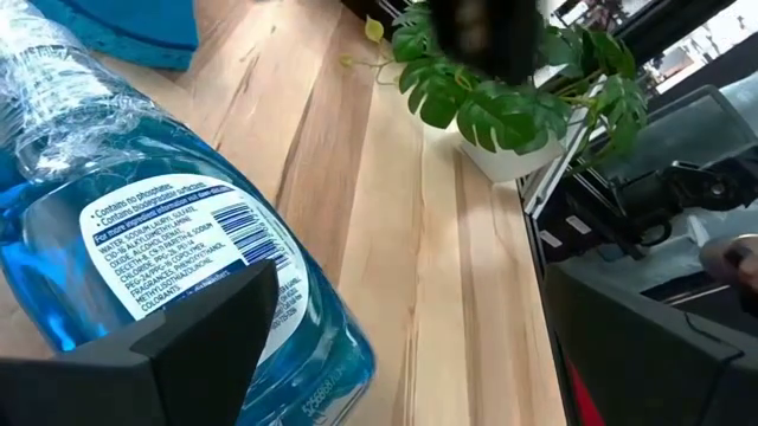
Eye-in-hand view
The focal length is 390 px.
Would the bottle located at (135, 219) lead if the blue sponge and the bottle located at (135, 219) got reeled in toward the camera together?
yes
If the blue sponge were picked up and set down right beside the bottle located at (135, 219), would it have moved mostly toward the camera or away from the camera?
toward the camera
To push the blue sponge off the farther of the photo's left and right edges, which side of it do I poke, left or right?
left
If the right side of the image is trimmed away right up to the gripper, is the blue sponge removed?
no
